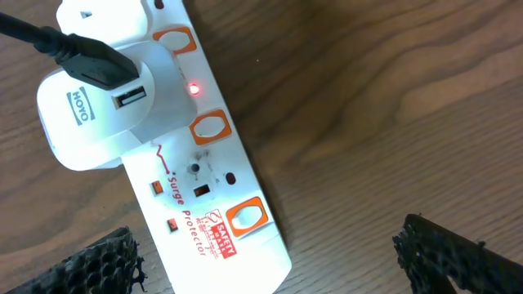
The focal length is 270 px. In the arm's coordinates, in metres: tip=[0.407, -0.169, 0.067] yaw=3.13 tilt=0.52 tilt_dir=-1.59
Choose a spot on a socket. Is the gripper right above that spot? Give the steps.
Socket: at (204, 188)
Where the gripper would land: (258, 219)
Gap right in the picture ≈ -0.029 m
Gap up in the picture ≈ 0.017 m
Picture right, in the arm's axes = (cos(yaw), sin(yaw)) = (cos(3.13), sin(3.13)) = (-1.000, 0.012)
Picture up, in the arm's axes = (-sin(yaw), cos(yaw)) = (-0.012, -1.000)
Move = gap right × picture right + gap up × picture up = -0.029 × (-1.000, 0.012) + 0.017 × (-0.012, -1.000) = (0.029, -0.017) m
New position = tip + move = (0.407, -0.169) + (0.029, -0.017) = (0.436, -0.186) m
Distance to move = √(0.029² + (-0.017)²) = 0.034 m
Lined up (within 0.02 m)? 0.034 ≥ 0.02, so no
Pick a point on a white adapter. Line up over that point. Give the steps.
White adapter: at (98, 106)
Where the gripper would land: (258, 219)
Gap right in the picture ≈ -0.062 m
Gap up in the picture ≈ 0.050 m
Picture right, in the arm's axes = (cos(yaw), sin(yaw)) = (cos(3.13), sin(3.13)) = (-1.000, 0.012)
Picture up, in the arm's axes = (-sin(yaw), cos(yaw)) = (-0.012, -1.000)
Move = gap right × picture right + gap up × picture up = -0.062 × (-1.000, 0.012) + 0.050 × (-0.012, -1.000) = (0.061, -0.051) m
New position = tip + move = (0.407, -0.169) + (0.061, -0.051) = (0.468, -0.220) m
Distance to move = √(0.061² + (-0.051)²) = 0.080 m
Lined up already (within 0.02 m)? 0.080 ≥ 0.02, so no
